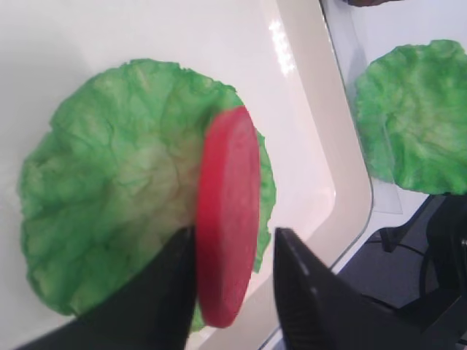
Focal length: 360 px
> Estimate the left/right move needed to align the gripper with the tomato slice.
Left 3 mm.
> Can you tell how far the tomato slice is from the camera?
~115 mm.
